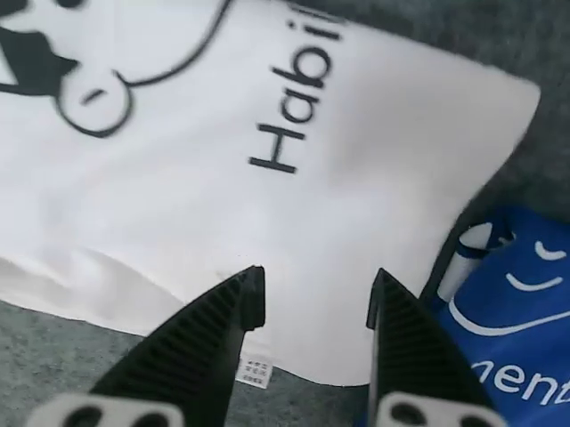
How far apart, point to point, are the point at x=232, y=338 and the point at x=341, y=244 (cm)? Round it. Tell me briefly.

About 8 cm, straight-line.

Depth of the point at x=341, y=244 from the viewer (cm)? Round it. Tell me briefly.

Estimated at 17 cm.

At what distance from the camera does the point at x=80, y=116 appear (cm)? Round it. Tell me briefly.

About 15 cm.

